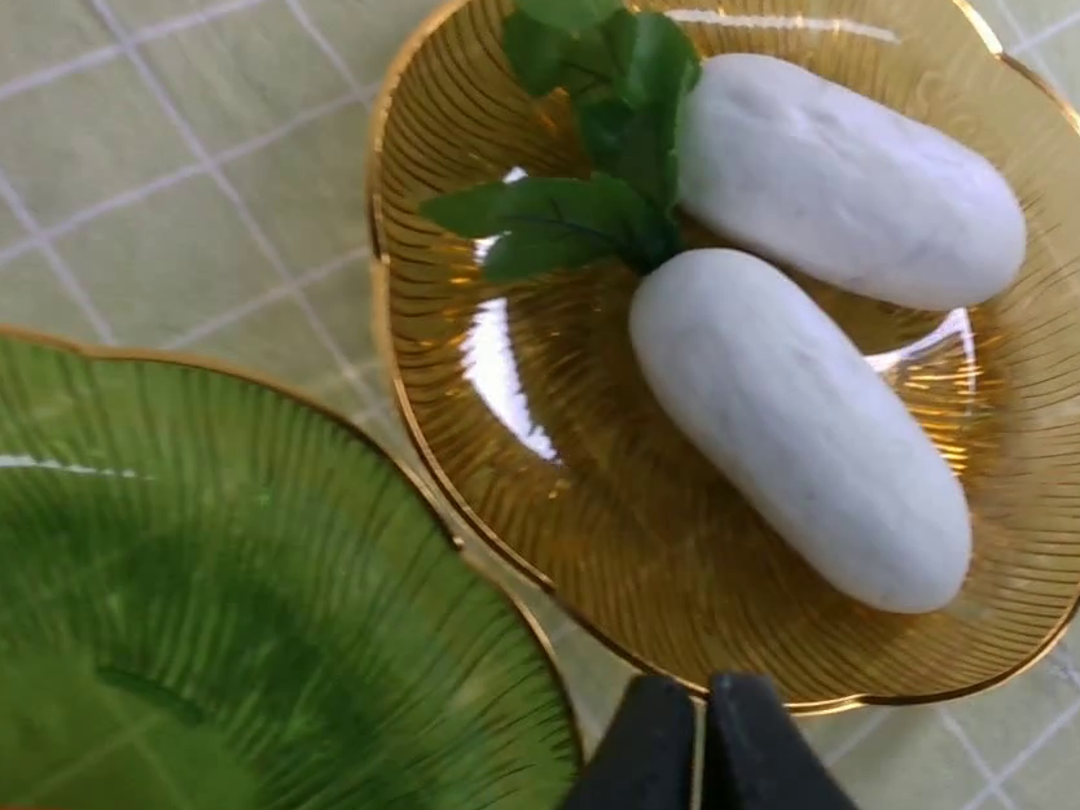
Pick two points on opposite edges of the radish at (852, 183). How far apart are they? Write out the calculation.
Actual size ≈ 5.3 cm
Edges: (811, 275), (887, 107)
Size in the image = √((887 - 811)² + (275 - 107)²) = 184 px
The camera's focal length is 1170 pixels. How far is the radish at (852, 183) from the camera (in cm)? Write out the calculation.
Depth = focal length · actual size / size in the image = 1170 · 5.3 / 184 = 33.7 cm
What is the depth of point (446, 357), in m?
0.320
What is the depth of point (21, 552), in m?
0.282
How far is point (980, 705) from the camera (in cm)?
37.0
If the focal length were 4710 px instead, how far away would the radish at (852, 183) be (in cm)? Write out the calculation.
Depth = focal length · actual size / size in the image = 4710 · 5.3 / 184 = 135.7 cm
